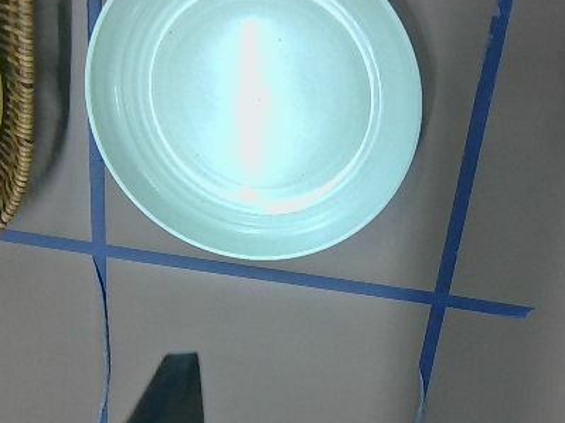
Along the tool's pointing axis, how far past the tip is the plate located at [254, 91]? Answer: 253 millimeters
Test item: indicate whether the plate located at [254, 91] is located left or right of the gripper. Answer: Left
